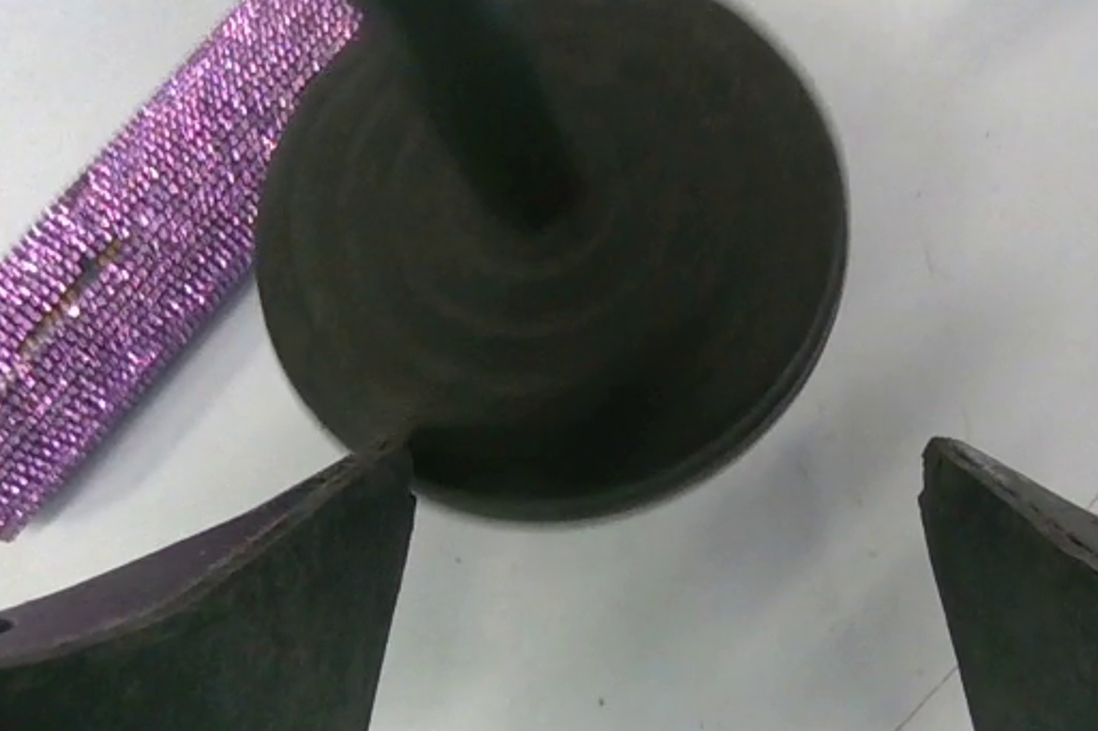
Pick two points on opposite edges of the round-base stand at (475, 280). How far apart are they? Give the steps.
Physical size ~ 9.8 cm
Endpoints: (284, 366), (824, 124)
Size in the image = sqrt((824 - 284)**2 + (366 - 124)**2) = 592 px
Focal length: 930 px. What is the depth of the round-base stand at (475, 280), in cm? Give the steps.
Depth = focal length * physical size / size in the image = 930 * 9.8 / 592 = 15.4 cm
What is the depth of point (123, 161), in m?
0.191
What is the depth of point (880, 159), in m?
0.244
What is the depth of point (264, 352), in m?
0.218
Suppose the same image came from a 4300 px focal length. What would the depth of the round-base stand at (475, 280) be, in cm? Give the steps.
Depth = focal length * physical size / size in the image = 4300 * 9.8 / 592 = 71.2 cm
